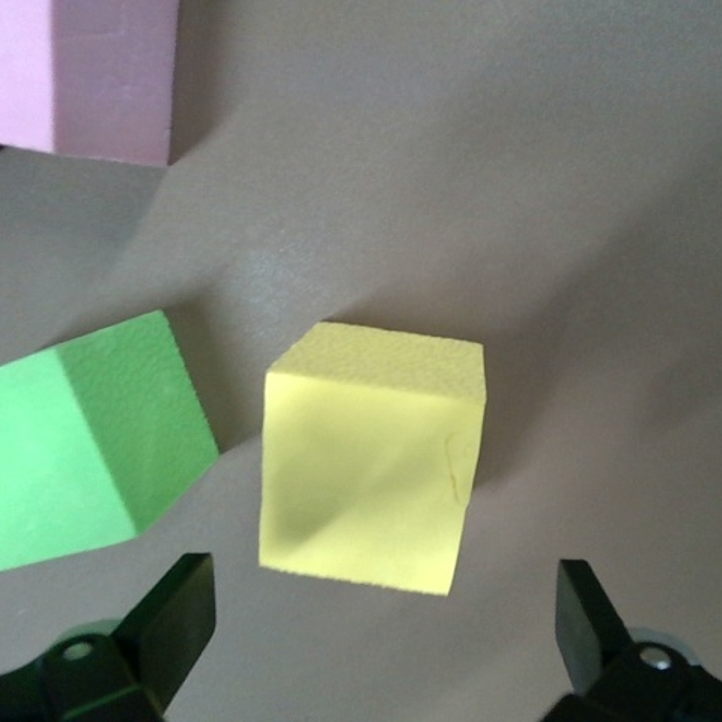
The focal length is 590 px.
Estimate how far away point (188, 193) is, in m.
0.203
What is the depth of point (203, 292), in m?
0.213
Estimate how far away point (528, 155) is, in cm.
19.2
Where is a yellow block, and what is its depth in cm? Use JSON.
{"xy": [373, 412], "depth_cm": 15.8}
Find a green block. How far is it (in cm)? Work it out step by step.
Pixel: (68, 444)
Edge pixels: (33, 355), (101, 546)
Apparent span = √((101 − 33)² + (546 − 355)²) = 203 px
Physical span ≈ 6.0 cm
Depth = focal length × physical span ÷ apparent span = 590 × 6.0 ÷ 203 = 17.4 cm
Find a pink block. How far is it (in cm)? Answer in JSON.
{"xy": [54, 75], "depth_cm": 14.0}
